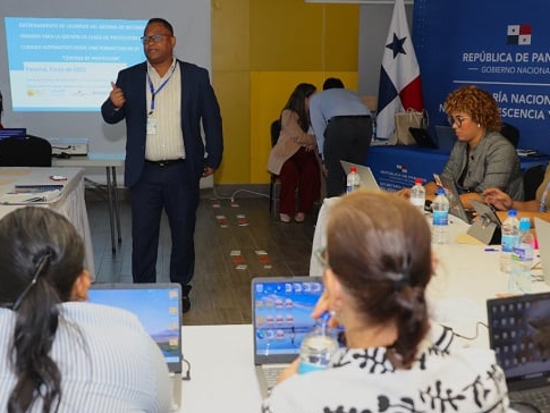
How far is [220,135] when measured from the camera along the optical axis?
5005 mm

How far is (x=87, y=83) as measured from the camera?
9000 mm

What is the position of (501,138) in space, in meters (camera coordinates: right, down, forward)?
(1.23, -0.36, 4.52)

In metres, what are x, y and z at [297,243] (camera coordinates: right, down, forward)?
(0.19, 0.31, 6.96)

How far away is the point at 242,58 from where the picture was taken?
9.57 m

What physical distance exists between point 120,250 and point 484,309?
14.2 ft

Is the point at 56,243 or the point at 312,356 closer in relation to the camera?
the point at 56,243

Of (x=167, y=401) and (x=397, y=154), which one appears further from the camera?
(x=397, y=154)

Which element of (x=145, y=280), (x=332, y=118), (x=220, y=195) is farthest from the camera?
(x=220, y=195)

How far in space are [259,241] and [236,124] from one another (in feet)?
9.64

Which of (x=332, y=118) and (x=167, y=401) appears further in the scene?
(x=332, y=118)

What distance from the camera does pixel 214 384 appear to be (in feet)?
6.90

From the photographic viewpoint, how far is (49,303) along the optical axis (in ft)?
4.54

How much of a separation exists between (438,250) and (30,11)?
6.69 m

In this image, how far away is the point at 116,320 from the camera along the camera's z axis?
4.75 ft

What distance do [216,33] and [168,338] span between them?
7.77 meters

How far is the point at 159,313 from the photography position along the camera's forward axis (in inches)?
81.1

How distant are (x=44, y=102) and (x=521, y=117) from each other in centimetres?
500

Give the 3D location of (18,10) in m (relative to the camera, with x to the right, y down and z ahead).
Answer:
(-2.76, -2.11, 8.88)

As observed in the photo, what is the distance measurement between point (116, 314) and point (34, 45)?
8.06 meters

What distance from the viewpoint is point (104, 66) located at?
9.02m

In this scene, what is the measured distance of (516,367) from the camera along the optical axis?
2030mm

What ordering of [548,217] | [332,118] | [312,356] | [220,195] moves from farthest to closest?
[220,195] → [332,118] → [548,217] → [312,356]
